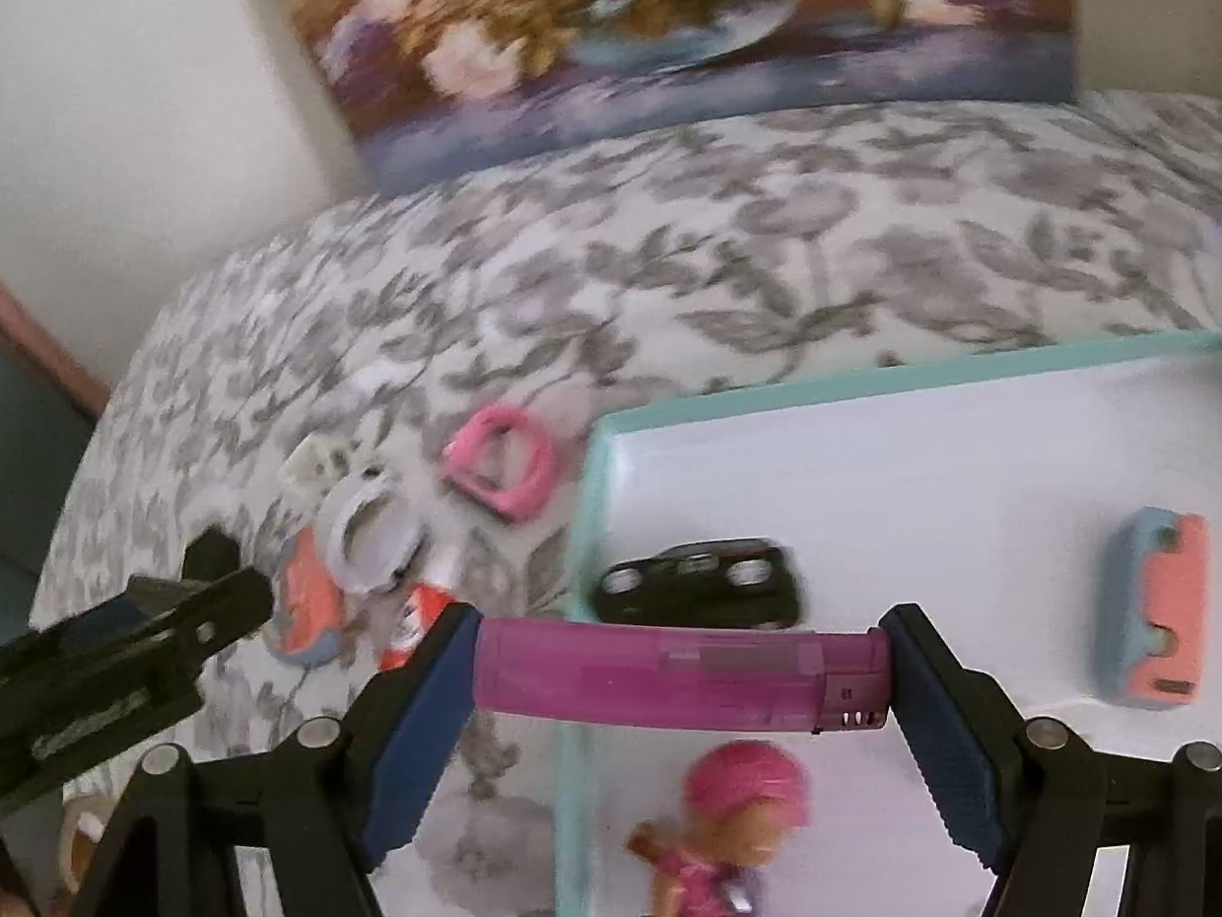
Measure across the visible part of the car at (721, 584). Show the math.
True size ≈ 6.9 cm
Edges: (593, 584), (799, 584)
Size in pixels = 799 - 593 = 206 px
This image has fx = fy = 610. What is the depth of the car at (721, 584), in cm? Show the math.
Depth = focal length × true size / size in pixels = 610 × 6.9 / 206 = 20.4 cm
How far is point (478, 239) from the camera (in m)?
0.399
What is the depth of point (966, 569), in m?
0.198
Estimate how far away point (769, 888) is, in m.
0.162
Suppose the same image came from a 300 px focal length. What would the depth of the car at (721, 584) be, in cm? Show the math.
Depth = focal length × true size / size in pixels = 300 × 6.9 / 206 = 10.0 cm
